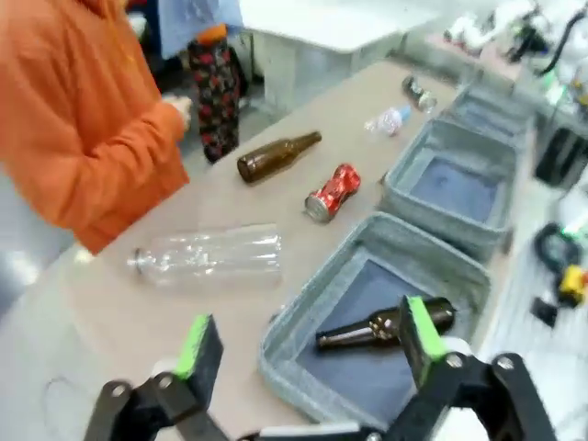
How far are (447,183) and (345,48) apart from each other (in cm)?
80.6

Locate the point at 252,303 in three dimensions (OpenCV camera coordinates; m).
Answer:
(-0.061, 0.114, 0.476)

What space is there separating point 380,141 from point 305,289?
475 millimetres

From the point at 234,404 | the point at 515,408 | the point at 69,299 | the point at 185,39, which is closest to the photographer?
the point at 515,408

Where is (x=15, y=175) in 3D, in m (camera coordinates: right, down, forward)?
(-0.397, -0.072, 0.350)

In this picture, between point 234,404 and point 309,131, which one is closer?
point 234,404

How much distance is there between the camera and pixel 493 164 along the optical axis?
64.8 cm

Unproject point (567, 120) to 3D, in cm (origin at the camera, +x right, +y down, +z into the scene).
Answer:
(157.1, -60.1, 137.9)

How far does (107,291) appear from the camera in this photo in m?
0.47

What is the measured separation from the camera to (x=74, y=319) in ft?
1.43

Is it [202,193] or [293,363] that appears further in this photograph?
[202,193]

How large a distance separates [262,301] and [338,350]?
13.2cm

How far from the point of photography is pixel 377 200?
0.61 meters

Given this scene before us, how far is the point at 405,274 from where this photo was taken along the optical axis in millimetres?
503

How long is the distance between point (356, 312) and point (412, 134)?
50.6cm

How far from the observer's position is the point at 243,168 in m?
0.61

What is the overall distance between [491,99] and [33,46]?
3.600 ft

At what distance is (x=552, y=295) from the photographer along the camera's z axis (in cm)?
62.4

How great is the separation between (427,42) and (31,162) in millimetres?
2008

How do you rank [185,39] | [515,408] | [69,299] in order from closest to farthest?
[515,408], [69,299], [185,39]

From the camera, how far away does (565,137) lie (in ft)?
5.42

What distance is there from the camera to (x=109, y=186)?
45.8cm

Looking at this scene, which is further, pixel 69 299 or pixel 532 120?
pixel 532 120
